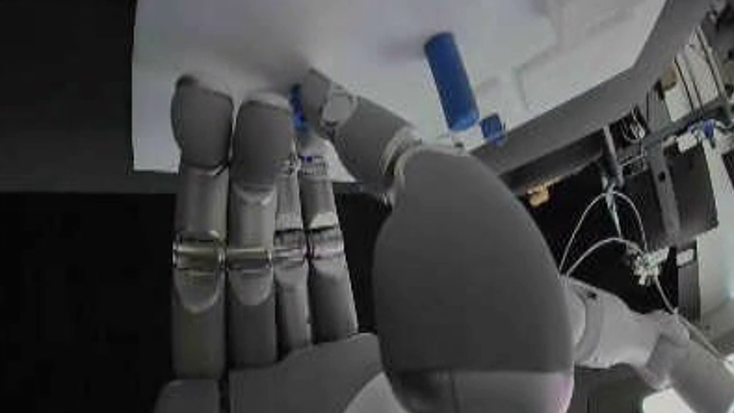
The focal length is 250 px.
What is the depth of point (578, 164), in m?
0.986
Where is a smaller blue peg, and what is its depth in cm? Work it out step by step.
Position in the image: (450, 80)
Edges: (436, 34), (466, 129)
Apparent size = √((466 − 436)² + (129 − 34)²) = 100 px
Real size ≈ 4.1 cm
Distance = focal length × real size ÷ apparent size = 250 × 4.1 ÷ 100 = 10.2 cm
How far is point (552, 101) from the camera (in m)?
0.236
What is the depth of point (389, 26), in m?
0.104
